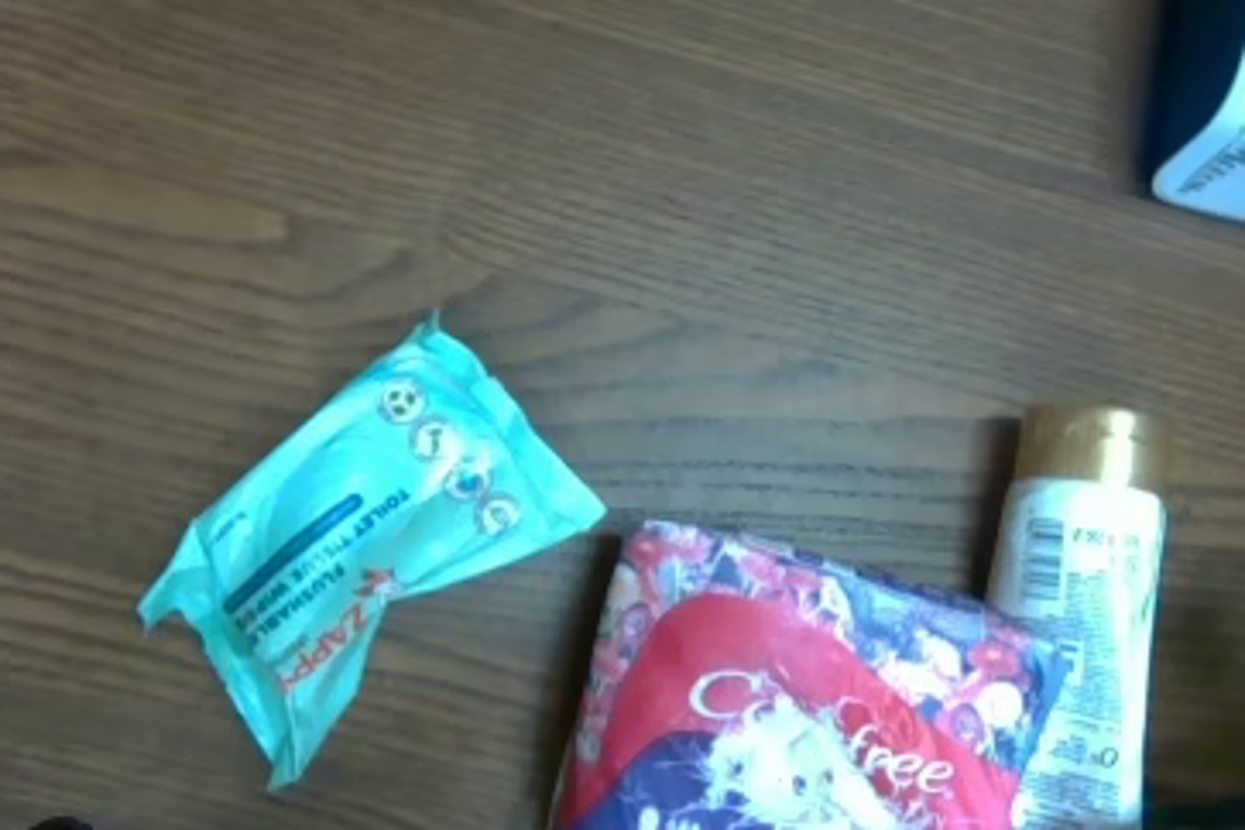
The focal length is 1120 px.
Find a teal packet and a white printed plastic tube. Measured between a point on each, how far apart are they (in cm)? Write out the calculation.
Teal packet: pixel (413, 488), depth ≈ 32.9 cm
White printed plastic tube: pixel (1085, 509), depth ≈ 34.0 cm
Difference in the image plane ≈ 20.3 cm
Depth difference = 34.0 - 32.9 = 1.1 cm
Straight-line distance = sqrt(difference in the image plane^2 + depth difference^2) = sqrt(20.3^2 + 1.1^2) = 20.3 cm
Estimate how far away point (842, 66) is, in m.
0.394
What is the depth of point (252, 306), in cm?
35.4
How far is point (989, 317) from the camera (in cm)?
39.4
